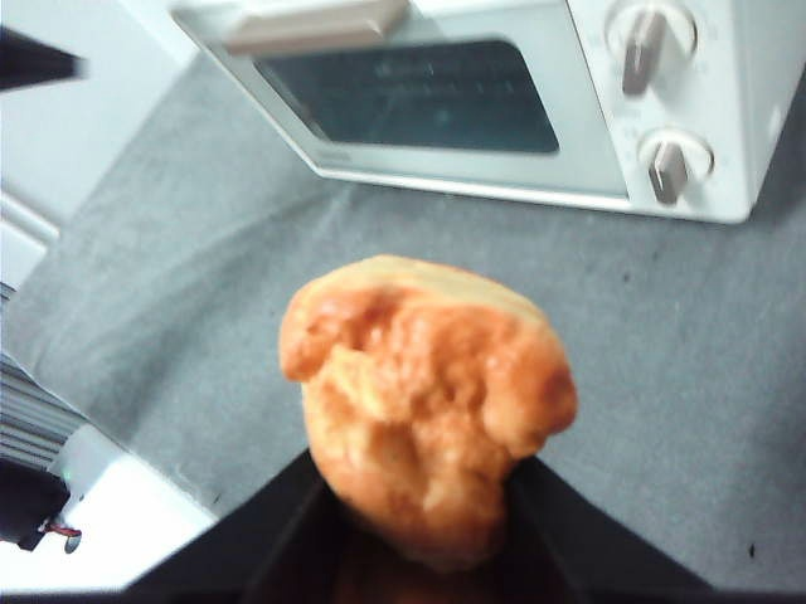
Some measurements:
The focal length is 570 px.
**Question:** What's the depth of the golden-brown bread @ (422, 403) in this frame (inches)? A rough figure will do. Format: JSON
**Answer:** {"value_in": 3}

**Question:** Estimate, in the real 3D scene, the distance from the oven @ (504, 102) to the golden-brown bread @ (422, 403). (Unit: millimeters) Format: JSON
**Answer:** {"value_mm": 283}

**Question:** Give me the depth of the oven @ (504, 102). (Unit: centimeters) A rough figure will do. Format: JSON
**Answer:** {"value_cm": 33}

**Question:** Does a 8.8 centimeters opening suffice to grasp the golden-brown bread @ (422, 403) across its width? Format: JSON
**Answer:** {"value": true}

